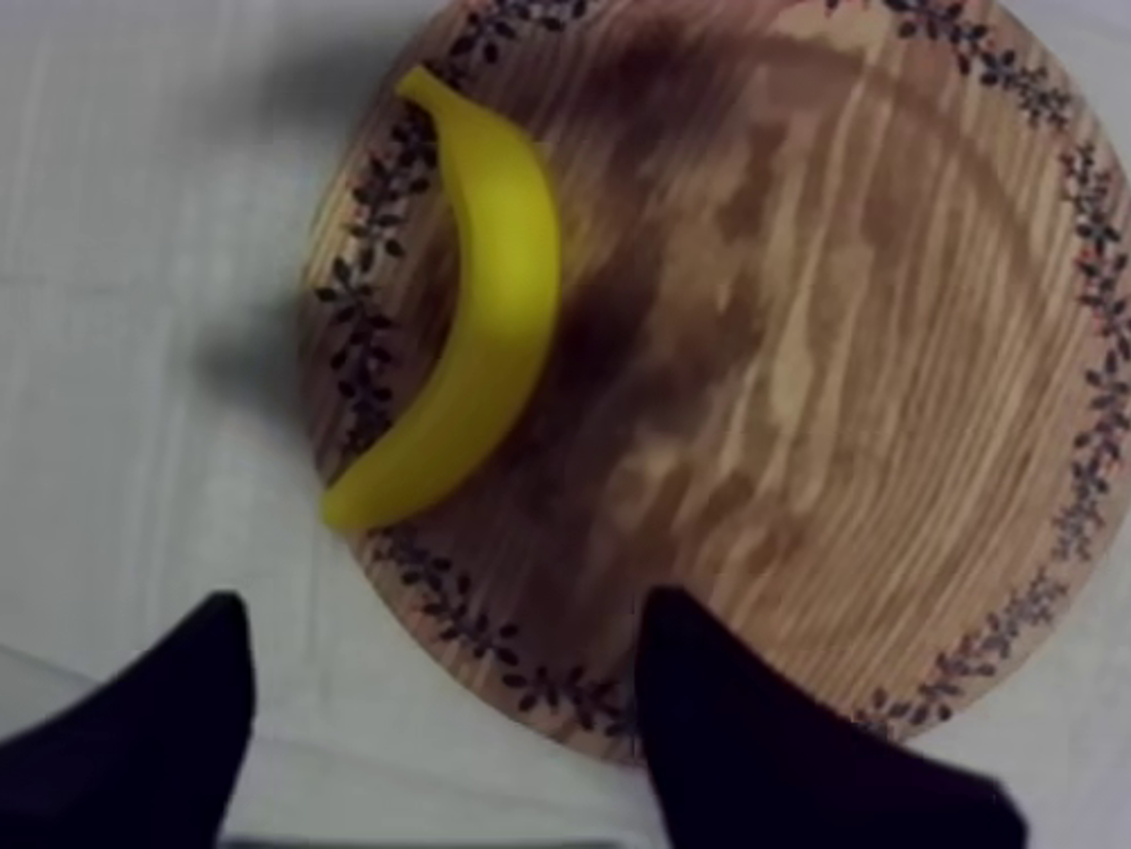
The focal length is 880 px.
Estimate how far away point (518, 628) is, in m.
0.309
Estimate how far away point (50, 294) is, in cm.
32.9
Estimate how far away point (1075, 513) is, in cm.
26.4
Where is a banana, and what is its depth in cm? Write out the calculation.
Position in the image: (430, 452)
Opposite edges: (421, 509), (492, 114)
Size in the image = √((492 − 421)² + (509 − 114)²) = 401 px
True size ≈ 12.7 cm
Depth = focal length × true size / size in the image = 880 × 12.7 / 401 = 27.9 cm
